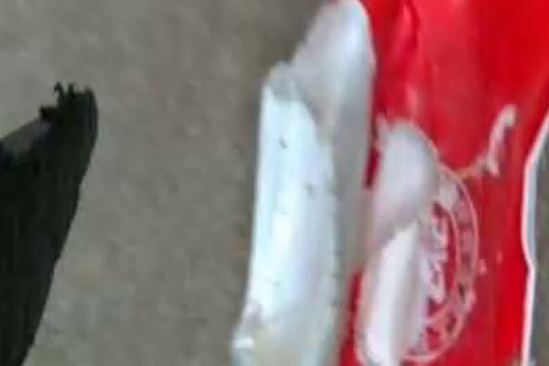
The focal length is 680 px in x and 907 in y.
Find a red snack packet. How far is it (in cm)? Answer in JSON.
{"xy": [383, 338], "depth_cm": 17.2}
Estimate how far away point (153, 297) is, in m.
0.215
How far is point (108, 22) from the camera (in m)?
0.214
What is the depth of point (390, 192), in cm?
17.2
